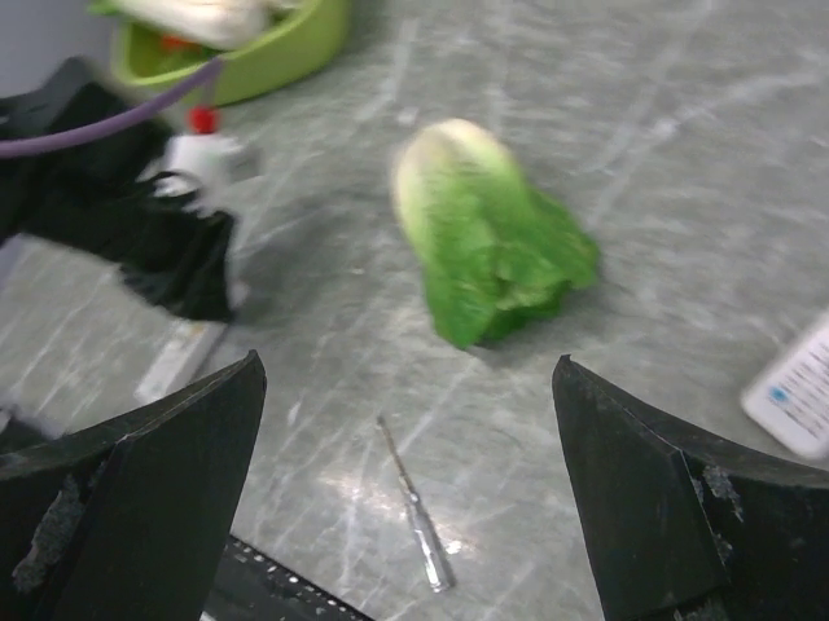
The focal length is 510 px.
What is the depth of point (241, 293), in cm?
51.2
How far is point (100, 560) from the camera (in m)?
0.08
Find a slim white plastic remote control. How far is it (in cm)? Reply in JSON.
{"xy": [786, 400], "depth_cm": 30.5}
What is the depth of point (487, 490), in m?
0.37
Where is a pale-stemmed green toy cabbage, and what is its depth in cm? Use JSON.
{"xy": [501, 251], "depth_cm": 32.0}
